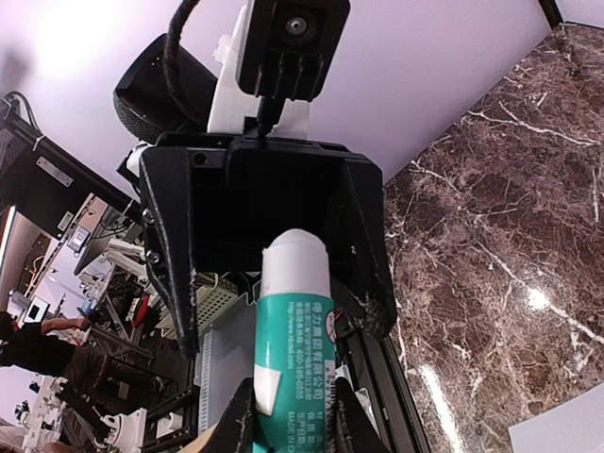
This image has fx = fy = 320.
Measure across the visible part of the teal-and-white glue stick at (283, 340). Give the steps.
True span ≈ 2.2 cm
Edges: (255, 340), (334, 342)
Apparent span = sqrt((334 - 255)^2 + (342 - 340)^2) = 79 px
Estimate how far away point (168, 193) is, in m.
0.110
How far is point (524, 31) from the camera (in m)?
0.502
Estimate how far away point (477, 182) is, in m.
0.460
